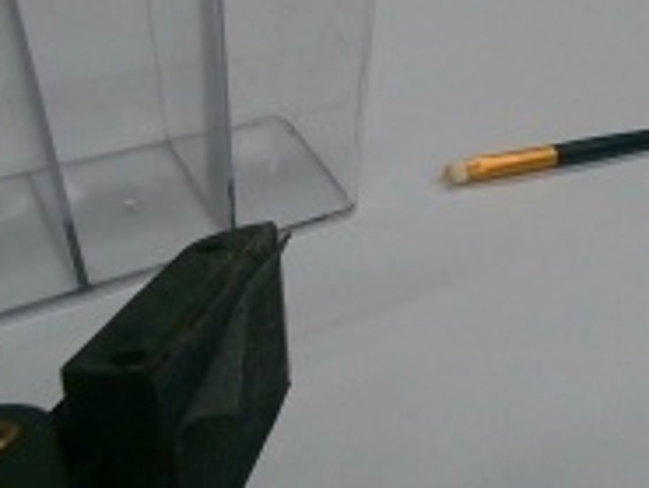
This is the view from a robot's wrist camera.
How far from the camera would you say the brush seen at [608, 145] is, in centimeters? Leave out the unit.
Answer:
26.9
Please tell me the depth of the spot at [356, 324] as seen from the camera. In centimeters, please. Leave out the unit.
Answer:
21.0
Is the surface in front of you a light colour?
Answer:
Yes, the surface is a pale grey or white.
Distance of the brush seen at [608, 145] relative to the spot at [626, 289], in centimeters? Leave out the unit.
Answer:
7.0
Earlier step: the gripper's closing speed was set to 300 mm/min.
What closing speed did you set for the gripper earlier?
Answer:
300 mm/min
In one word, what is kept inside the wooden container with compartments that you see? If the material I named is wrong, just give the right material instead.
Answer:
Plastic
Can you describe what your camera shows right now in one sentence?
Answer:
A dark gripper finger reaches over a pale surface, with a clear divided container behind it and a dark-handled brush with a gold band lying to the right.
